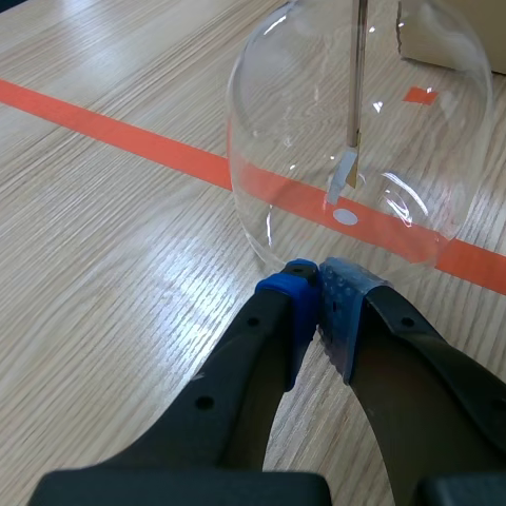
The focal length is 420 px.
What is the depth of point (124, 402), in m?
0.149
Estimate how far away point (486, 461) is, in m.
0.075
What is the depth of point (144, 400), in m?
0.149
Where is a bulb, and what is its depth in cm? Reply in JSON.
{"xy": [377, 197], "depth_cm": 20.0}
